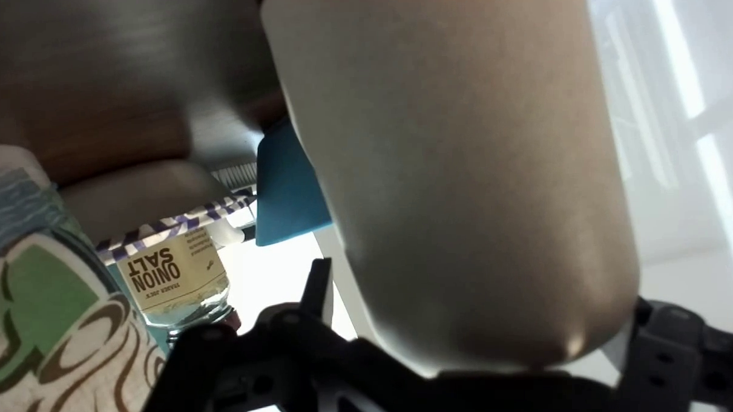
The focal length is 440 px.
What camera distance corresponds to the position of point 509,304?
93 millimetres

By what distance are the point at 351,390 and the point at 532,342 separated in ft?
0.132

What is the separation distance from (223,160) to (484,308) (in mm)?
266

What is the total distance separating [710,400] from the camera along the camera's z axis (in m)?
0.113

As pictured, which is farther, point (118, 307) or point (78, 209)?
point (78, 209)

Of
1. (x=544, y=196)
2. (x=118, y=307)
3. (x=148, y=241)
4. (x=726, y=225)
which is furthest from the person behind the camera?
(x=726, y=225)

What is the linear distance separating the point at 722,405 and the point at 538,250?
7.5 cm

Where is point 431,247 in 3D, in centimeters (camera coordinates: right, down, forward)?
(1.4, 0.9, 9.4)

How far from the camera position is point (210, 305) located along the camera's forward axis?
0.273 metres

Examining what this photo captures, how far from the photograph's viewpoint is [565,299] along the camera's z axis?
0.306ft

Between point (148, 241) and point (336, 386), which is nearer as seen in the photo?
point (336, 386)

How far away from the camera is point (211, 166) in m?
0.331

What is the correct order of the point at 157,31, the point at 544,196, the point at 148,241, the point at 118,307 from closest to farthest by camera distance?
1. the point at 544,196
2. the point at 157,31
3. the point at 118,307
4. the point at 148,241

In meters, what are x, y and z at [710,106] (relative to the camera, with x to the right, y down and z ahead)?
(0.420, -0.122, 0.540)

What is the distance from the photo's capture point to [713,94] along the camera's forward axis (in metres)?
0.532

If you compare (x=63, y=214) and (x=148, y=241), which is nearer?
(x=63, y=214)

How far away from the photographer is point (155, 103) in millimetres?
159

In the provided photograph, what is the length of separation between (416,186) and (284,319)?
0.051 m

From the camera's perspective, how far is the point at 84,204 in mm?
212

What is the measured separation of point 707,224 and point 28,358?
0.742 meters

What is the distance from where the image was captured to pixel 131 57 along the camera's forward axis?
11.8 cm

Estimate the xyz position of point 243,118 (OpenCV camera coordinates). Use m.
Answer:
(-0.064, -0.045, 0.232)
